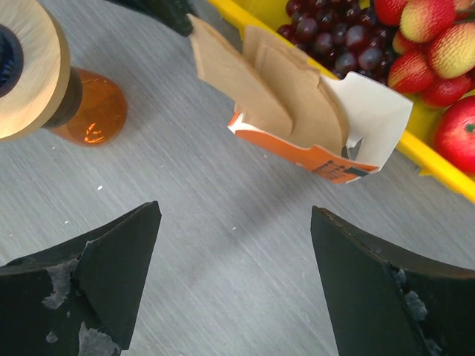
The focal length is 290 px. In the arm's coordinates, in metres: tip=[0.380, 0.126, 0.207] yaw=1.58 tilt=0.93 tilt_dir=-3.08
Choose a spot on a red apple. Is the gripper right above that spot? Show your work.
Red apple: at (454, 141)
Going straight down, the gripper lands at: (248, 202)
Offset right in the picture ≈ 0.190 m
Offset up in the picture ≈ 0.058 m
Picture right, in the arm's axes = (cos(yaw), sin(yaw)) = (cos(1.58), sin(1.58)) = (-0.009, 1.000)
Picture up, in the arm's axes = (-sin(yaw), cos(yaw)) = (-1.000, -0.009)
Move = offset right × picture right + offset up × picture up = 0.190 × (-0.009, 1.000) + 0.058 × (-1.000, -0.009) = (-0.060, 0.189) m
Target = tip + move = (0.380, 0.126) + (-0.060, 0.189) = (0.320, 0.315) m
Distance to move = √((-0.060)² + 0.189²) = 0.198 m
Lined up (within 0.02 m)? 0.198 ≥ 0.02, so no
